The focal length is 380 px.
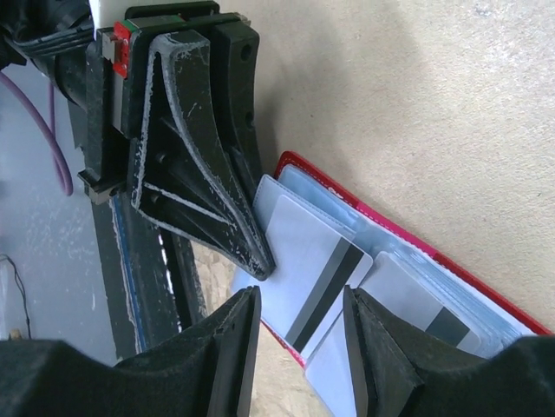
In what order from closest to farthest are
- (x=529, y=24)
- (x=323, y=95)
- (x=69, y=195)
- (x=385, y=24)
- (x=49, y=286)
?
(x=529, y=24), (x=385, y=24), (x=323, y=95), (x=69, y=195), (x=49, y=286)

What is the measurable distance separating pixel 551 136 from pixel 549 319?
0.069 meters

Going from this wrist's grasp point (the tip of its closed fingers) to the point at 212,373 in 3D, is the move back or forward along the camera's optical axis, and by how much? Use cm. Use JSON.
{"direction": "back", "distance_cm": 7.7}

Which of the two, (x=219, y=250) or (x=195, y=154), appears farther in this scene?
(x=219, y=250)

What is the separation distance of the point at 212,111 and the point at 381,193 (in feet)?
0.298

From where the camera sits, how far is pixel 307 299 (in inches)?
7.68

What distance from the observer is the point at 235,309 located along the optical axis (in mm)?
112

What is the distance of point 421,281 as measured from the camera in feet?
0.513

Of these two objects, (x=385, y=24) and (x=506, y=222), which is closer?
(x=506, y=222)

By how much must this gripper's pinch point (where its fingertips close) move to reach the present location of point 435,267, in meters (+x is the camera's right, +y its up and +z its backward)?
(0.060, 0.002, -0.014)

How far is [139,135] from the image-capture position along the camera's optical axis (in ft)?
0.564

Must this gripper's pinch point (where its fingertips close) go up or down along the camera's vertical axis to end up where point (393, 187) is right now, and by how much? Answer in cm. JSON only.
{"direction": "up", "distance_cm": 3.8}

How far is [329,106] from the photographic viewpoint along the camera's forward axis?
0.206 meters

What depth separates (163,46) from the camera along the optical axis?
0.467 ft

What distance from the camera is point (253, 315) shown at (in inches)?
4.89

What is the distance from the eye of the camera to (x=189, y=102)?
0.519 ft

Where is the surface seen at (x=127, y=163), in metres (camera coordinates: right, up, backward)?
(-0.076, 0.023, -0.200)

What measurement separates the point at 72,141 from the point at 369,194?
0.390m

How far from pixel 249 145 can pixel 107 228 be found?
24.9 centimetres

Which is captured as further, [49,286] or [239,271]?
[49,286]

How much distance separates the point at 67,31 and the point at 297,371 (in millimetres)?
211

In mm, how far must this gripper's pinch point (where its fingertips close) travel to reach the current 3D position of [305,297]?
51

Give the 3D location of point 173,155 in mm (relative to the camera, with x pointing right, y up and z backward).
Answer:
(-50, 26, -189)

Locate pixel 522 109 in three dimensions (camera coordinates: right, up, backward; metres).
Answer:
(0.096, 0.039, -0.140)

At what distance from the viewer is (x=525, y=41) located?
5.50 inches

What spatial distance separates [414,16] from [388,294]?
128mm

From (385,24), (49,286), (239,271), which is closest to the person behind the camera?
(385,24)
